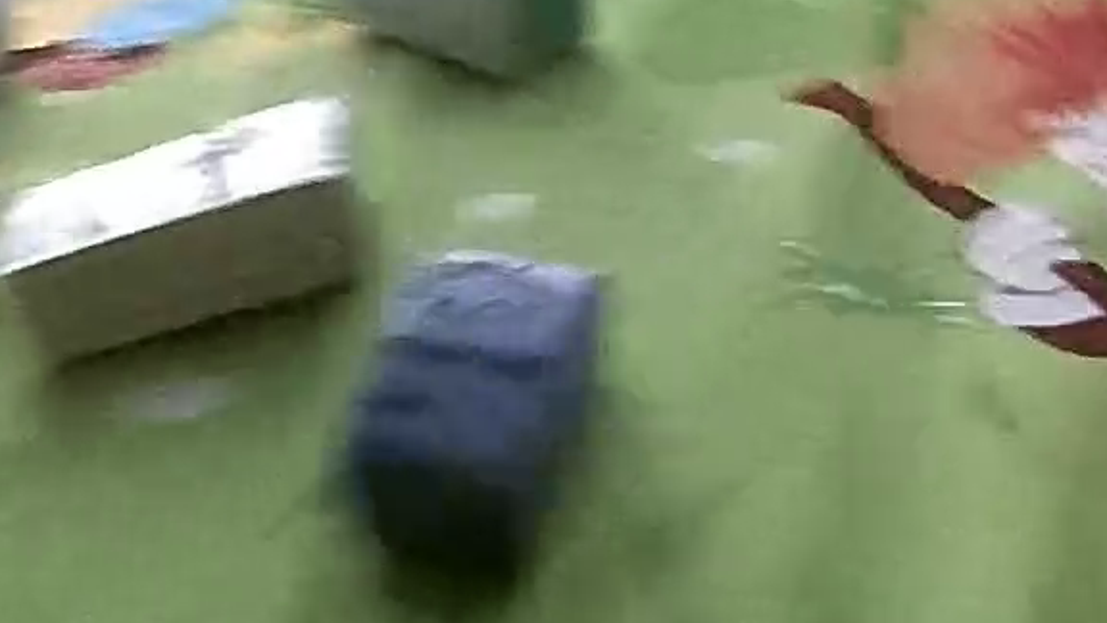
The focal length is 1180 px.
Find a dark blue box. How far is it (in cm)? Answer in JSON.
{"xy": [477, 416], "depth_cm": 16.3}
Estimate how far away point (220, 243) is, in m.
0.21
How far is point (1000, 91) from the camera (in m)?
0.23
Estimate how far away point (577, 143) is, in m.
0.25
